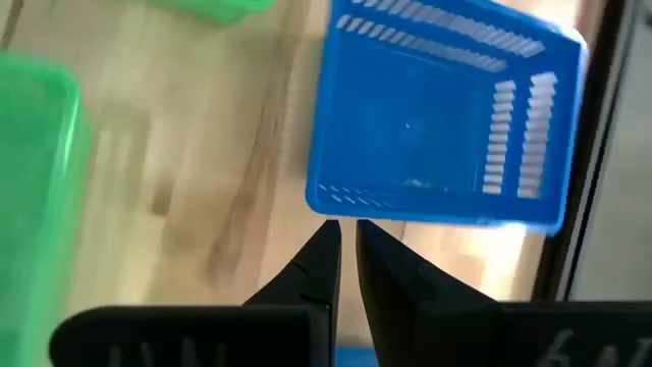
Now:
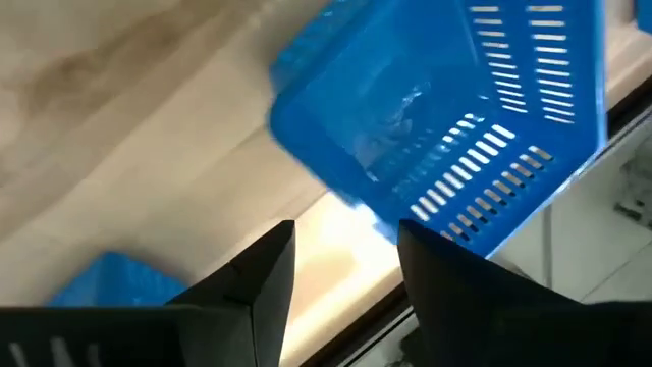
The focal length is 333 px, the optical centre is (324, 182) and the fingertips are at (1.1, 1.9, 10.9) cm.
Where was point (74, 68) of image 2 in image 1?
[220, 246]
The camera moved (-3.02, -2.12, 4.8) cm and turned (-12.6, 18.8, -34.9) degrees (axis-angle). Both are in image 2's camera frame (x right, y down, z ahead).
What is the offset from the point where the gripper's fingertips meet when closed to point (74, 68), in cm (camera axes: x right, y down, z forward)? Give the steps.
In image 1: (220, 246)
Lens distortion: small, but the shift is too small to rely on once the turn is undone
Estimated depth ≈ 11.3 cm
Right of the camera = (x − centre x) × depth / focal length = (74 − 324) × 11.3 / 333 = -8.5 cm
Down from the camera = (y − centre y) × depth / focal length = (68 − 182) × 11.3 / 333 = -3.9 cm
Offset = (right, down, depth) − fingertips = (-8.5, -3.9, 11.3) − (1.1, 1.9, 10.9) = (-9.6, -5.8, 0.4) cm
Is that point where the fingertips would close? no
